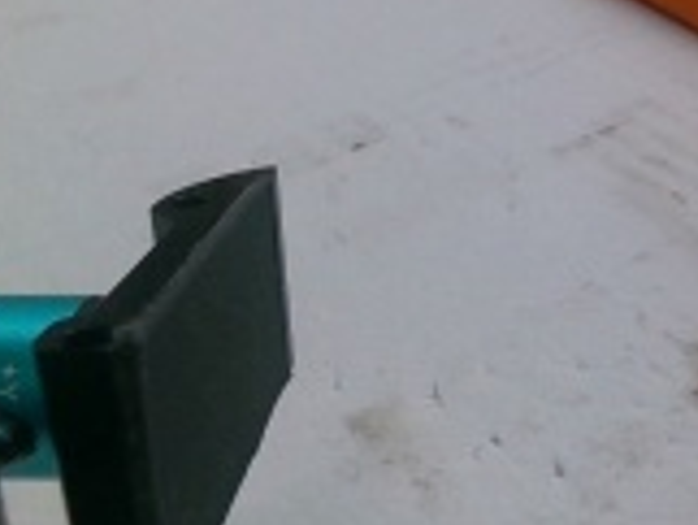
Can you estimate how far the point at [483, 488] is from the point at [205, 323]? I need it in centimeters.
Around 11 cm
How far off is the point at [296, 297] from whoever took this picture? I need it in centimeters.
Around 22 cm
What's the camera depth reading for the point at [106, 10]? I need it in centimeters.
Around 33 cm
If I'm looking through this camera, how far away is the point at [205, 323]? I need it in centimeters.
Around 9 cm
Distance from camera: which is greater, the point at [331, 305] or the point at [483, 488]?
The point at [331, 305]
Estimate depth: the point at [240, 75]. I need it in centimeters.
Around 30 cm
